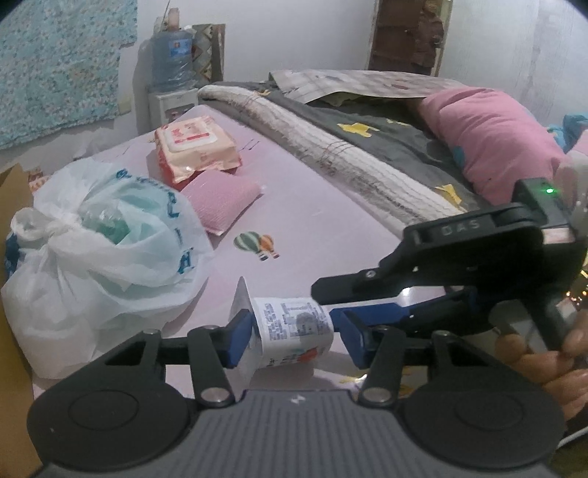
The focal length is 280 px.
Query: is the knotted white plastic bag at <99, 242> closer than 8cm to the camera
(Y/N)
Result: N
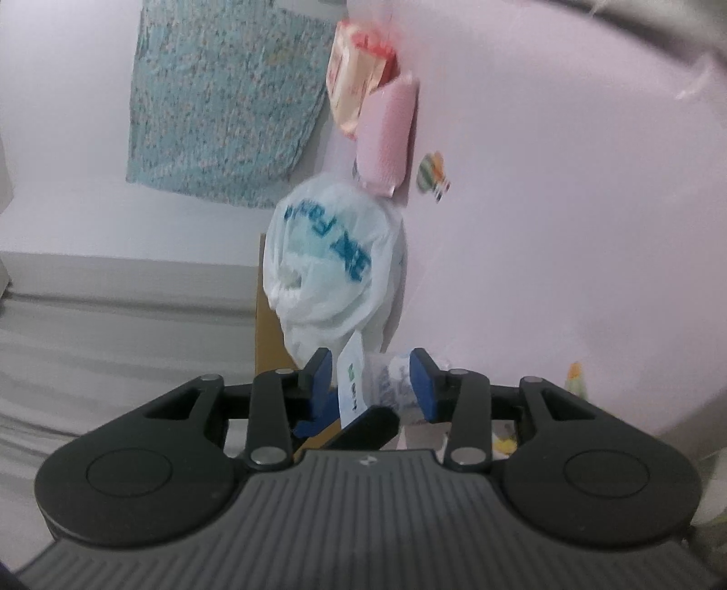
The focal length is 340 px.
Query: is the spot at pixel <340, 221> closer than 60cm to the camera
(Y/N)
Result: Y
